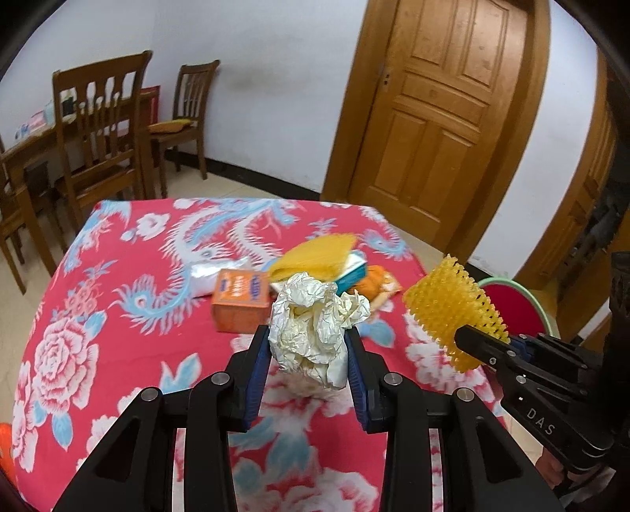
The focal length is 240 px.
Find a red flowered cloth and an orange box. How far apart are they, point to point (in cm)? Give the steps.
Red flowered cloth: pixel (119, 324), depth ≈ 19.5 cm
Orange box: pixel (241, 306), depth ≈ 19.8 cm
Gap across the image ≈ 14.7 cm
Depth gap = 19.8 - 19.5 = 0.3 cm
Distance = sqrt(gap across the image^2 + depth gap^2) = sqrt(14.7^2 + 0.3^2) = 14.7 cm
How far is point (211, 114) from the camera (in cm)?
141.6
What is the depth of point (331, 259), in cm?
23.5
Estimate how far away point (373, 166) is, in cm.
145.1
